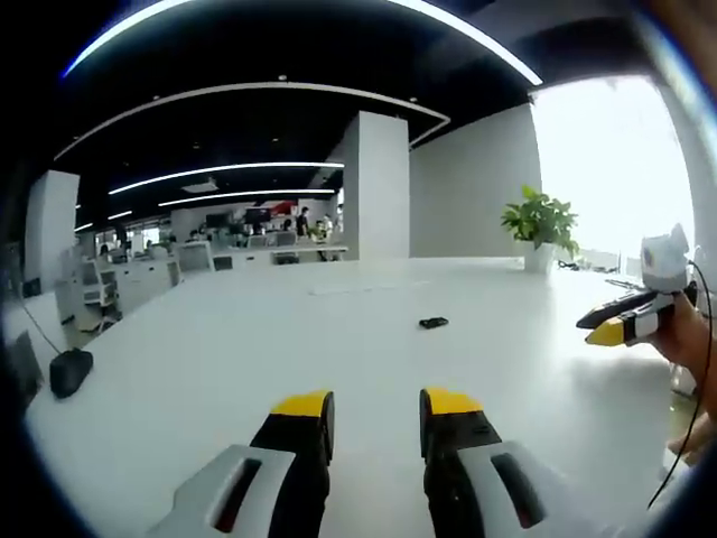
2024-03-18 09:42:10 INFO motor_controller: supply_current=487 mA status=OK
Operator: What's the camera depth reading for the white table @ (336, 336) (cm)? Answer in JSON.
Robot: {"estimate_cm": 29.7}
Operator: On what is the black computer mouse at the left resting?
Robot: The black computer mouse is resting on the white table.
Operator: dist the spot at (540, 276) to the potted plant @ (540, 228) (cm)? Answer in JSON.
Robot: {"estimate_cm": 18.9}
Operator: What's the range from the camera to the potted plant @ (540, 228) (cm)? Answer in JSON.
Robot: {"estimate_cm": 71.0}
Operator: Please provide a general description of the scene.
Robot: The photo shows a mostly clear white table in an open office with a dark ceiling and lit strip lights. A leafy plant in a white pot stands towards the far right, and a small black item lies on the tabletop between the yellow-tipped gripper jaws and the far edge. People and desks are visible in the background, and a hand at the right holds another gripper-like device.
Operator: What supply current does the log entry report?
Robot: The log entry reports a supply current of 487 mA.
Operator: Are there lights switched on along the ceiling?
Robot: Yes, there are.
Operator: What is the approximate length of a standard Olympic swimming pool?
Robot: Approximately 50 metres.
